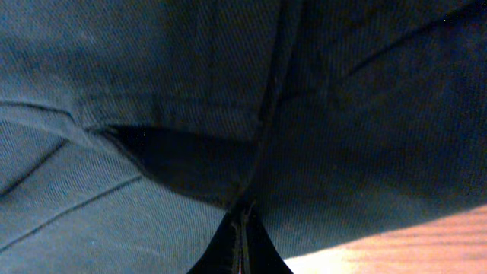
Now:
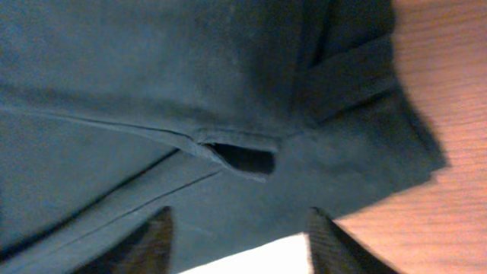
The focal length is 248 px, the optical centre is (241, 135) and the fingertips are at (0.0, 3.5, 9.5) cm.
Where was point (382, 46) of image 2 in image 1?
out of view
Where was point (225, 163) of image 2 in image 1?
[141, 168]
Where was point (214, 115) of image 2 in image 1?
[108, 64]
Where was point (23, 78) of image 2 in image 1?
out of view
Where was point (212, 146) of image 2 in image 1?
[114, 134]
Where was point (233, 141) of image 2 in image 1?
[158, 120]
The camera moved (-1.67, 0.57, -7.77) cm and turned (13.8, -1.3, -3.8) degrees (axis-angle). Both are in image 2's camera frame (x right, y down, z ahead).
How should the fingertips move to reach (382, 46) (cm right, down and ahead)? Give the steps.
Match in image 1: out of view, so can't triangulate
Depth by eye ≈ 13.4 cm
Right of the camera = (x − centre x) × depth / focal length = (382 − 241) × 13.4 / 248 = 7.6 cm
Down from the camera = (y − centre y) × depth / focal length = (46 − 135) × 13.4 / 248 = -4.8 cm
From the fingertips = (right, down, depth) − fingertips = (7.6, -4.8, 13.4) − (0.0, 3.5, 9.5) = (7.6, -8.3, 3.9) cm
Would closing now pinch that exact spot? no
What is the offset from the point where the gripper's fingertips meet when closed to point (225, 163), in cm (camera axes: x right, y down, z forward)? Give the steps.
Match in image 1: (141, 168)
Lens distortion: small
Corrected for the turn = (141, 168) rotated by (-13.8, 1.3, 3.8) degrees = (138, 224)
Shift in x = 138 − 225 = -87 px
Pixels from centre = 138 − 241 = -103 px
Depth = (focal length × move right − pixels from centre × move ahead) / shift = (248 × (-1.67) − (-103) × (-7.77)) / (-87) = (-414.16 − 800.31) / (-87) = -1214.47 / (-87) = 14.0 cm
Right of the camera = (x − centre x) × depth / focal length = (225 − 241) × 14.0 / 248 = -0.9 cm
Down from the camera = (y − centre y) × depth / focal length = (163 − 135) × 14.0 / 248 = 1.6 cm
From the fingertips = (right, down, depth) − fingertips = (-0.9, 1.6, 14.0) − (0.0, 3.5, 9.5) = (-0.9, -1.9, 4.5) cm
Would closing now pinch that exact spot? no
